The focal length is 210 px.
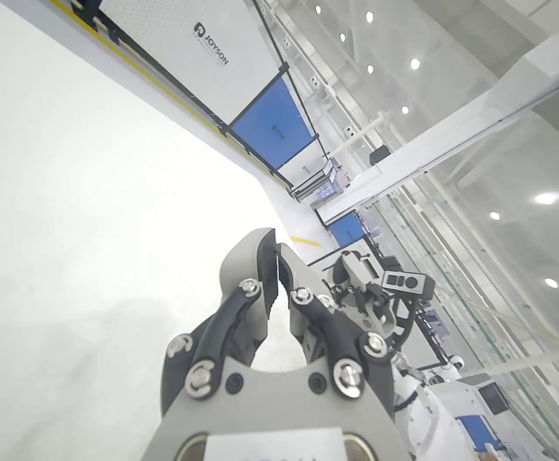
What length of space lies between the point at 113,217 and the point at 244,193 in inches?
14.71

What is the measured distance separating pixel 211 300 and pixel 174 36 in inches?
84.74

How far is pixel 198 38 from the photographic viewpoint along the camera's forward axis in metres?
1.536

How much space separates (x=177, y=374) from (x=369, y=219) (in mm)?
5372

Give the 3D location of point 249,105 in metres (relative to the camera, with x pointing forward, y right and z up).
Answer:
(2.191, -0.291, 1.513)

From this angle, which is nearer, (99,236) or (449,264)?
(99,236)

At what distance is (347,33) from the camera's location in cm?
386.3

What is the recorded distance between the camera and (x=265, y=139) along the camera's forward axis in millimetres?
2702

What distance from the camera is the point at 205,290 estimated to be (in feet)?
0.877

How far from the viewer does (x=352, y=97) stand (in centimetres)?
435.7

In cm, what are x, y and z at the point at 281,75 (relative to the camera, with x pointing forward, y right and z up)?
(202.6, 6.1, 172.0)

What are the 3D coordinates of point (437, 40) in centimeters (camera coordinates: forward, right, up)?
(240.8, 208.2, 260.7)

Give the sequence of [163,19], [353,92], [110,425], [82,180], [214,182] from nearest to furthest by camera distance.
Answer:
[110,425], [82,180], [214,182], [163,19], [353,92]

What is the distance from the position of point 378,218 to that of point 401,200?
632 millimetres

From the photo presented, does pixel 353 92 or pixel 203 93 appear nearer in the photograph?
pixel 203 93

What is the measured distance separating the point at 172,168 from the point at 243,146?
8.538 ft

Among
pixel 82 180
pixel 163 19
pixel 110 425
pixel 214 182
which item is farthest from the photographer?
pixel 163 19

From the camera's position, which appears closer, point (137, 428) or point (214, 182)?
point (137, 428)

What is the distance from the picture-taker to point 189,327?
0.718 feet

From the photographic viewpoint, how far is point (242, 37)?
1.636 meters

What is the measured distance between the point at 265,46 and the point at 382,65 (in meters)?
3.122

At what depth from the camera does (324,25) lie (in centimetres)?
423.2

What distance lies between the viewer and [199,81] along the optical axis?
180.9cm
